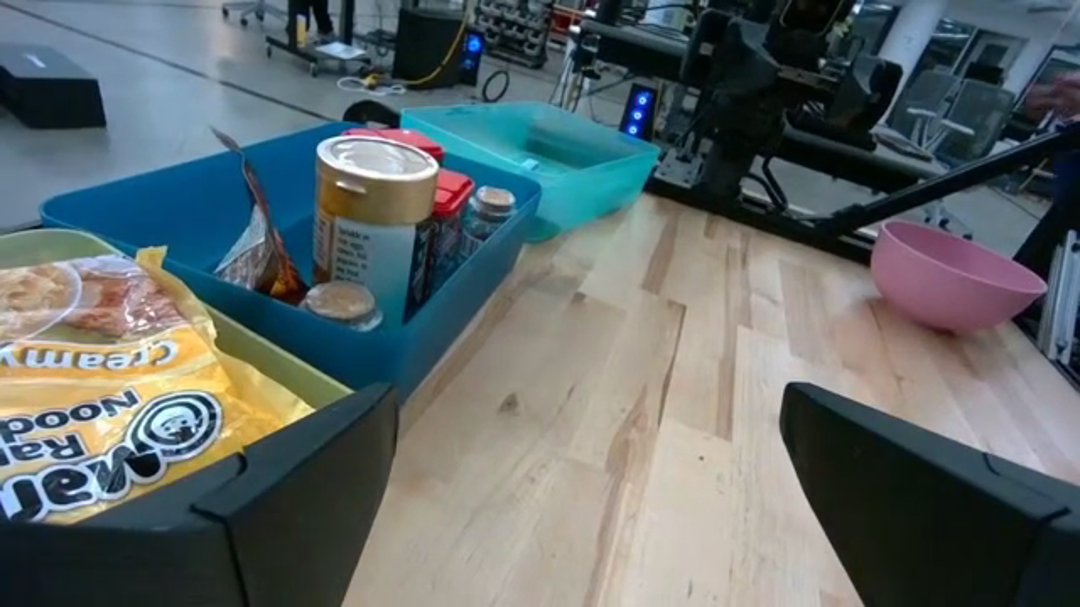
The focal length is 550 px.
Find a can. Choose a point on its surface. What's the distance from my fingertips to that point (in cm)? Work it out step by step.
Where the fingertips would meet: at (595, 404), depth ≈ 11.0 cm
Can: at (377, 176), depth ≈ 25.1 cm
Forward = object depth − fingertip depth = 25.1 − 11.0 = 14.1 cm
Right of the fingertips ≈ -8.7 cm
Down from the fingertips ≈ -8.0 cm
Total distance = √(forward² + right² + down²) = √(14.1² + (-8.7)² + (-8.0)²) = 18.4 cm
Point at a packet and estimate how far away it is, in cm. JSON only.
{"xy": [132, 403], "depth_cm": 15.5}
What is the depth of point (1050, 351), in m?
0.556
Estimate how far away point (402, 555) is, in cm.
21.8
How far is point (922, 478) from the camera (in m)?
0.072
